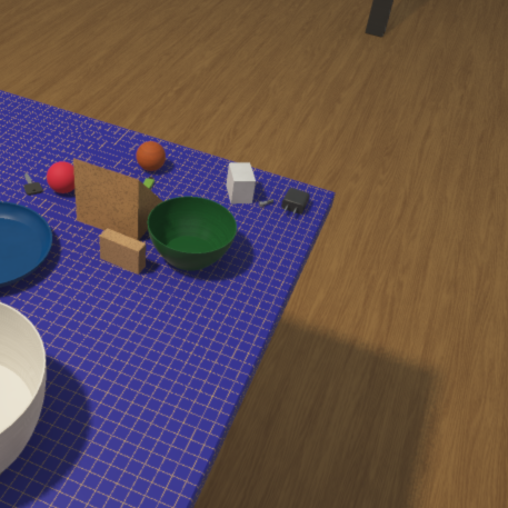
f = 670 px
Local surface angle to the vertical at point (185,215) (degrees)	25
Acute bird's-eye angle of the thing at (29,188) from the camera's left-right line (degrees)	61
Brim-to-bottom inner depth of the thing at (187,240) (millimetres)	48
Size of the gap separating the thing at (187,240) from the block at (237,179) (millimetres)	70
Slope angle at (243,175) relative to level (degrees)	1
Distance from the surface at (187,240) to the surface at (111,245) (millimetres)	109
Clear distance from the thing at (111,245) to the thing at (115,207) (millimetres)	33
